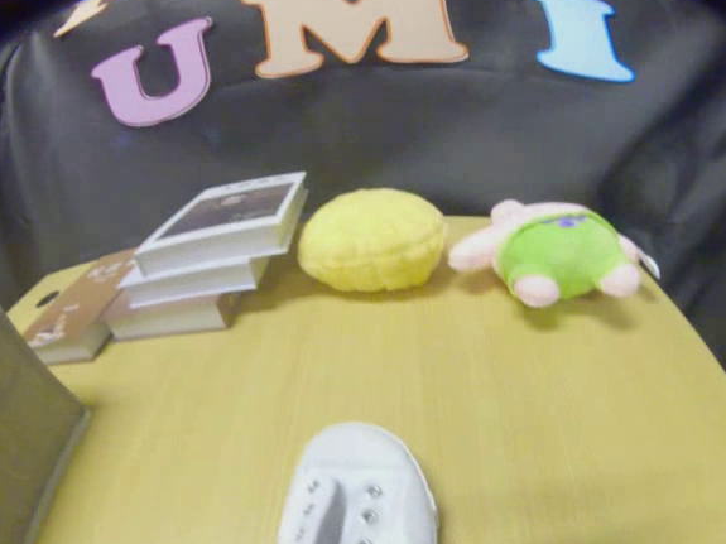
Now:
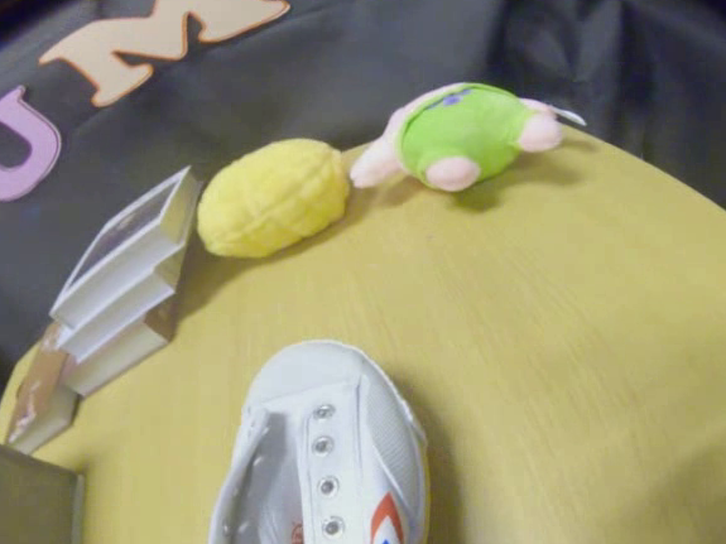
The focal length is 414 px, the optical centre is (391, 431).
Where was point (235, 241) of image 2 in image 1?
[329, 269]
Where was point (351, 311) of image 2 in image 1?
[407, 375]
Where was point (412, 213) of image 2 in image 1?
[483, 307]
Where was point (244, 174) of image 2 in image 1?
[367, 214]
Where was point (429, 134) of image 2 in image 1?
[534, 248]
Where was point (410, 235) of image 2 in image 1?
[476, 328]
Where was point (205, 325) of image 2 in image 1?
[267, 328]
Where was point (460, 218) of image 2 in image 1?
[521, 329]
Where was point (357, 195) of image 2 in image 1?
[444, 270]
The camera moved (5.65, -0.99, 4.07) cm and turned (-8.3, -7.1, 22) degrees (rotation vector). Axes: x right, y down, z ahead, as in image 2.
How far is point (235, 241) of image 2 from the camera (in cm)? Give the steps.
Match in image 1: (329, 269)
Lens distortion: too large to triangulate
Depth by eye ~ 34.6 cm
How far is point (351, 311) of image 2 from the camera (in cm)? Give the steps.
Match in image 1: (407, 375)
Lens distortion: too large to triangulate
Depth by eye ~ 30.9 cm
